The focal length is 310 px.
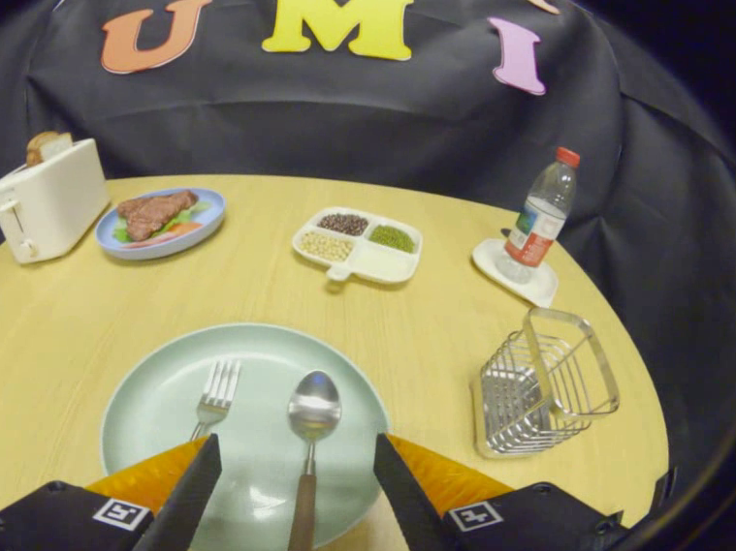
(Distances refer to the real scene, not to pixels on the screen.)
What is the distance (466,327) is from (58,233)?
534mm

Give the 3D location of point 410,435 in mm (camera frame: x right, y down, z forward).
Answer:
(38, 136, 206)

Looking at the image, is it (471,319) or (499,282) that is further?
(499,282)

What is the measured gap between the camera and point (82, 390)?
15.7cm

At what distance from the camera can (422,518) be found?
0.068 meters

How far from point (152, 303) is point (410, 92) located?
2.501ft

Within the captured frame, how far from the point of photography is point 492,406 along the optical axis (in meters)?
0.212

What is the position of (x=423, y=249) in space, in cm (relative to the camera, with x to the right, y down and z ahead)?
(8.4, -4.5, 46.3)

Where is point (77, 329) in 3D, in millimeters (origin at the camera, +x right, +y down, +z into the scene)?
(-286, 55, 205)

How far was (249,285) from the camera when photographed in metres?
0.321

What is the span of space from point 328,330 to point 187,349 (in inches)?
5.10

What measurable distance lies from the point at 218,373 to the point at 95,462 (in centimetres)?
13.6

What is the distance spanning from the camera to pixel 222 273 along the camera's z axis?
1.083 ft

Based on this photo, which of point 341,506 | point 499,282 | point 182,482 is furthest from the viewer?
point 499,282

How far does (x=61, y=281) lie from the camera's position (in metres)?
0.251

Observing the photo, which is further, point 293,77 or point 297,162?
point 297,162

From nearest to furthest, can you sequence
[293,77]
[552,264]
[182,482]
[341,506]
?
[182,482], [341,506], [552,264], [293,77]

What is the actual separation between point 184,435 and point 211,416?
0.087 feet

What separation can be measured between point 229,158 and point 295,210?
36.4 centimetres

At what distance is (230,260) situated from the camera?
13.92 inches

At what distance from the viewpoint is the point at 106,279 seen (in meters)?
0.276

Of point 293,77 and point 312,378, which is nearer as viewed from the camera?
point 312,378

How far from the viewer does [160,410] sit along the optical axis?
0.167 metres
